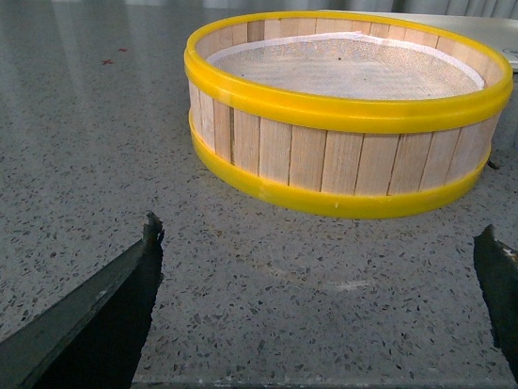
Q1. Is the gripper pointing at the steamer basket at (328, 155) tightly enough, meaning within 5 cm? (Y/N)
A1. Y.

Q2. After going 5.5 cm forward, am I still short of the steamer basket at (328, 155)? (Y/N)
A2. Y.

